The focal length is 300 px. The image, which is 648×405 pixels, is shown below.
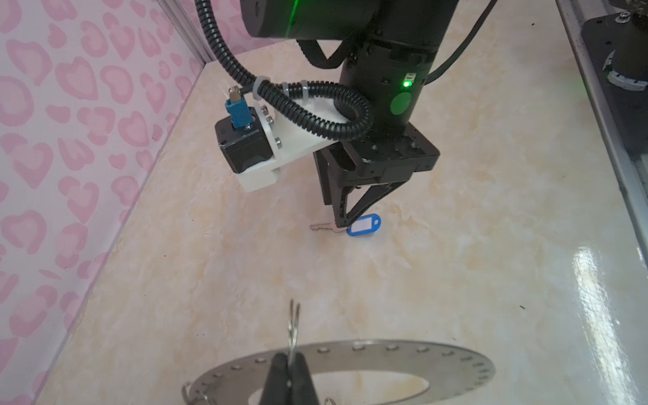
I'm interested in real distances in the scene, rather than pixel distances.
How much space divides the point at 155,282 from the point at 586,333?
510 millimetres

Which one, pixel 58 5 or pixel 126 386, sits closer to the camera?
pixel 126 386

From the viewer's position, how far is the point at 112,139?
1.818ft

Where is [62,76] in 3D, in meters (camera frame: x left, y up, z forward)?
(0.461, 0.208, 0.472)

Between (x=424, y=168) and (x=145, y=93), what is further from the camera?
(x=145, y=93)

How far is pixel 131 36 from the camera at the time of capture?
1.957ft

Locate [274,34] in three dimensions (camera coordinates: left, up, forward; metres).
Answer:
(0.026, 0.080, 0.151)

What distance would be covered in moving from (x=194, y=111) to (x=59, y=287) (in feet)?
1.369

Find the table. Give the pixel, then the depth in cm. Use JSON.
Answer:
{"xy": [473, 255], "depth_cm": 33.7}

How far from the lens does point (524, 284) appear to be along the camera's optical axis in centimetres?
31.2

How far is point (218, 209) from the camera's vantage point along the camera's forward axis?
484 millimetres

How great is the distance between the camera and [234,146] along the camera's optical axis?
0.627 feet

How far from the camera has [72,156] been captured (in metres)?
0.487

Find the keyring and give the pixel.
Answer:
(403, 359)

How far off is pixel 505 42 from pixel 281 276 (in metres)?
0.447

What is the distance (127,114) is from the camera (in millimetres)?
586

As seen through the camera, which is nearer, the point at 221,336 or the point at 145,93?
the point at 221,336

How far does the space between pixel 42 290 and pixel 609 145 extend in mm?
785

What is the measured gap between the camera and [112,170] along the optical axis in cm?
55.3
